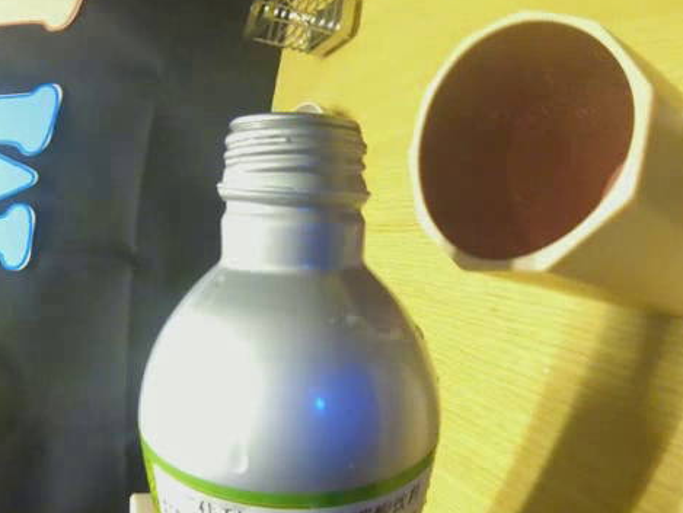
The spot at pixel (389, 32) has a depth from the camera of 0.430 metres.
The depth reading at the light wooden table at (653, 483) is 0.157 metres.
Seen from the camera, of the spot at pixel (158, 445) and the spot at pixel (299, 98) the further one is the spot at pixel (299, 98).
